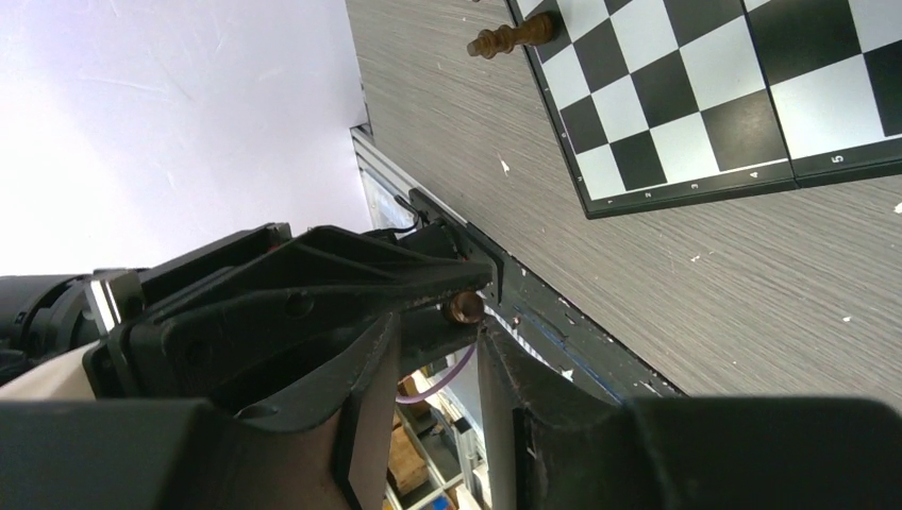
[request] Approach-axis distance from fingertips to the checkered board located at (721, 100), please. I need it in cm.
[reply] 10.9 centimetres.
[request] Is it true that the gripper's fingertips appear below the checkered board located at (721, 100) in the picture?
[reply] Yes.
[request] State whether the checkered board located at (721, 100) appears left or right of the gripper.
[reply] Right.
